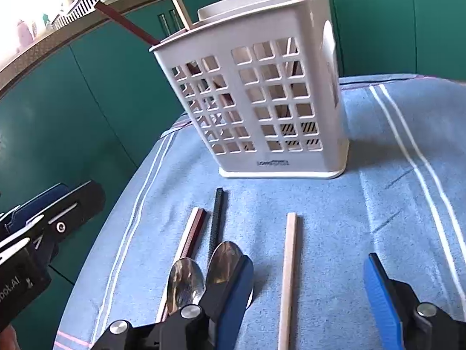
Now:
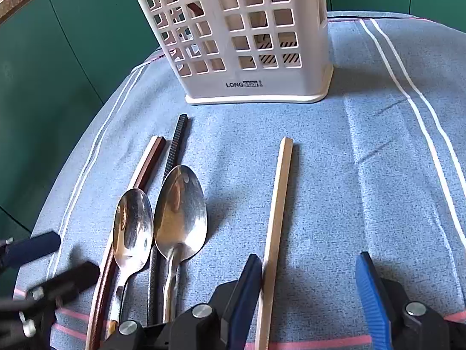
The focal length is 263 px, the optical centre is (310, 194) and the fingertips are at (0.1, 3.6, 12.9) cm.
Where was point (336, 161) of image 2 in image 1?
[355, 232]
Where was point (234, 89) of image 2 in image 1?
[264, 167]
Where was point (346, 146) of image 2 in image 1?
[363, 218]
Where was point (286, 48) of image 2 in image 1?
[308, 135]
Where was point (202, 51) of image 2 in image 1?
[235, 135]
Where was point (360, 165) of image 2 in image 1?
[374, 234]
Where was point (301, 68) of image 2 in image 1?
[322, 151]
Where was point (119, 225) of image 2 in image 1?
[173, 290]
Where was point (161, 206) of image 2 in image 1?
[212, 276]
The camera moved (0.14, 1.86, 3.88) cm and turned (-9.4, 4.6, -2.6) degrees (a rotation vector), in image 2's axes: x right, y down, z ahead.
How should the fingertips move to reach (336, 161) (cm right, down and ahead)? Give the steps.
Same point in image 1: (355, 232)
Lens distortion: small
Without the rotation = (355, 232) rotated by (9.4, -4.6, 2.6) degrees = (332, 190)
Parallax in y = 190 - 161 = 29 px
Pixels from centre = 190 - 194 = -4 px
Depth = (focal length · move down - pixels from centre · move ahead) / parallax = (263 · 1.86 - (-4) · 3.88) / 29 = (489.18 - (-15.52)) / 29 = 504.7 / 29 = 17.4 cm
Right of the camera = (x - centre x) · depth / focal length = (336 - 310) · 17.4 / 263 = 1.7 cm
Down from the camera = (y - centre y) · depth / focal length = (161 - 194) · 17.4 / 263 = -2.2 cm
From the fingertips = (right, down, depth) - fingertips = (1.7, -2.2, 17.4) - (0.1, 3.6, 12.9) = (1.6, -5.8, 4.5) cm
Is that point where the fingertips would close? no
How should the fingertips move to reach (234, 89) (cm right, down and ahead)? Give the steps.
Same point in image 1: (264, 167)
Lens distortion: too large to triangulate
Depth by eye ≈ 20.4 cm
Right of the camera ≈ -6.5 cm
Down from the camera ≈ -8.9 cm
From the fingertips = (right, down, depth) - fingertips = (-6.5, -8.9, 20.4) - (0.1, 3.6, 12.9) = (-6.6, -12.5, 7.5) cm
Is that point where the fingertips would close? no
